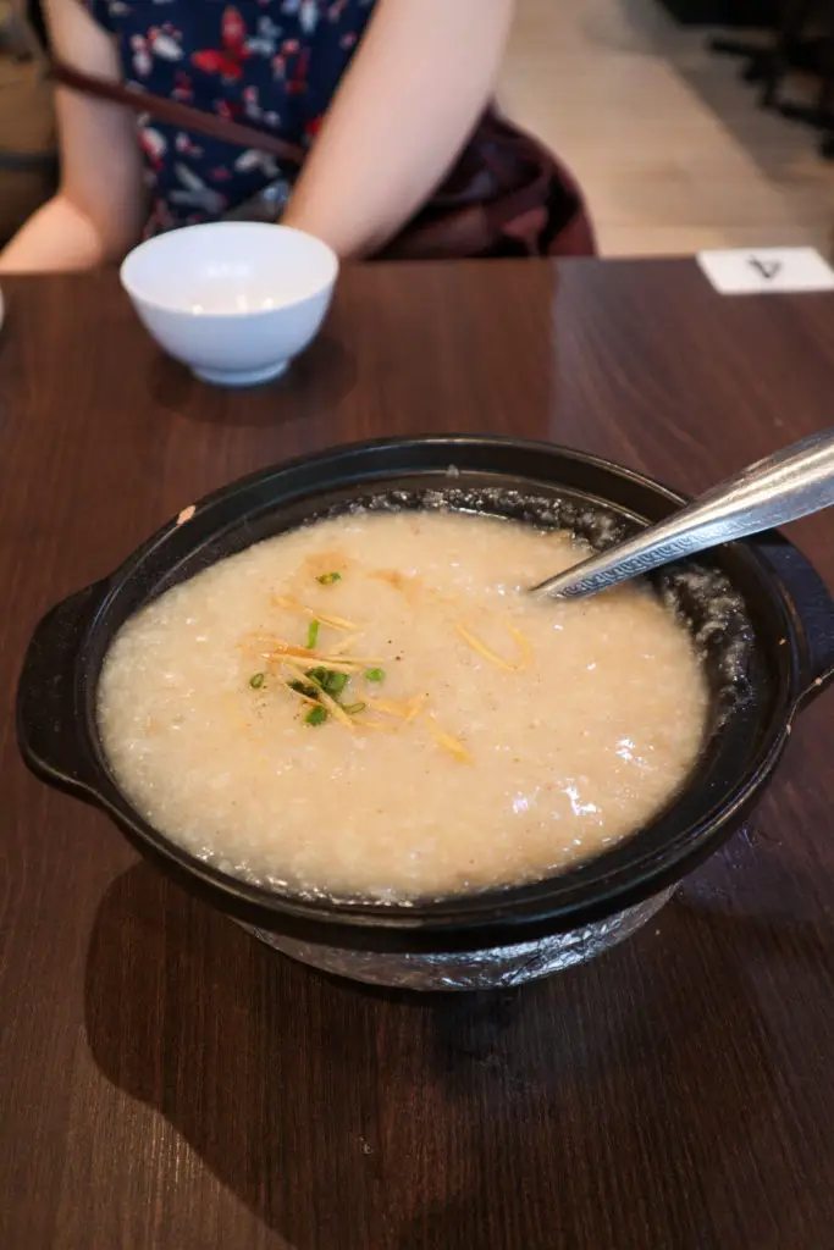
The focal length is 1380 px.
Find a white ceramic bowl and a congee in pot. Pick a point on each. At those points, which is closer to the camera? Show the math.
White ceramic bowl: pixel (231, 297), depth ≈ 69.6 cm
Congee in pot: pixel (399, 707), depth ≈ 46.4 cm
Depths: 46.4 < 69.6
Answer: congee in pot
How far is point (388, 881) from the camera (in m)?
0.42
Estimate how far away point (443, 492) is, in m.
0.52
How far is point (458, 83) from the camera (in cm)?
75.3
